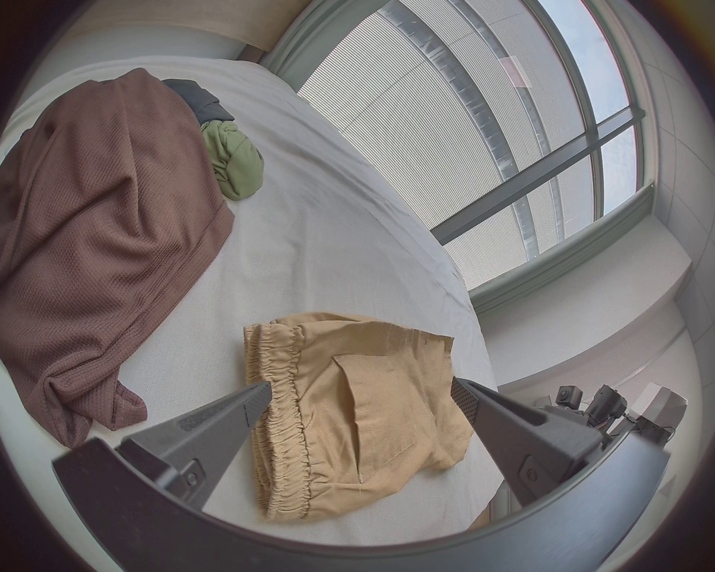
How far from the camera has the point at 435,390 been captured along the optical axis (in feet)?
1.145

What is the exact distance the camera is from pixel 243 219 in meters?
0.208

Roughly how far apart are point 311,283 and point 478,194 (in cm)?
150.8

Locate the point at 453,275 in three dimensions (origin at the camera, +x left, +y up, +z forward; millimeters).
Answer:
(-615, 73, 1157)

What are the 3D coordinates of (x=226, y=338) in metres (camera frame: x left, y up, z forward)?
(0.113, -0.045, 0.145)

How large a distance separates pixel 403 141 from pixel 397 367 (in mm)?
1228

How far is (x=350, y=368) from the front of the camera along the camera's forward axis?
182 mm

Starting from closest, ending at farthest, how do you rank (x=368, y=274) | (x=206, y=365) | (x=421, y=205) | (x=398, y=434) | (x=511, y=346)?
(x=206, y=365), (x=398, y=434), (x=368, y=274), (x=421, y=205), (x=511, y=346)

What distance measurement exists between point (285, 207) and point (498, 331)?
2.192 m

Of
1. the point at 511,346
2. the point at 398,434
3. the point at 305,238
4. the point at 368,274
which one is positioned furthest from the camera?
the point at 511,346

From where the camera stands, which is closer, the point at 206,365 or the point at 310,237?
the point at 206,365

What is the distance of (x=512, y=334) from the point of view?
5.174 ft

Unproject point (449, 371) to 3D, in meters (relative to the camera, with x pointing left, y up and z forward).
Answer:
(-0.222, -0.207, 0.418)

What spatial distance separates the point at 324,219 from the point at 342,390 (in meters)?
0.281

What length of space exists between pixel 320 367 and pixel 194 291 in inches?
5.12

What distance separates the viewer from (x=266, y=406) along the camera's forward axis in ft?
0.276

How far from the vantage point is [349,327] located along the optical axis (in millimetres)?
169

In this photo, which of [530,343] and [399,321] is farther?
[530,343]

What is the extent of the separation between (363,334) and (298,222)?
195mm

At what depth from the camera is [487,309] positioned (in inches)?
69.78

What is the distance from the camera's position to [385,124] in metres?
0.903

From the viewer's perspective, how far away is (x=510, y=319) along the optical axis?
64.78 inches

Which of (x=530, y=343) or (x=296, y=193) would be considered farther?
(x=530, y=343)
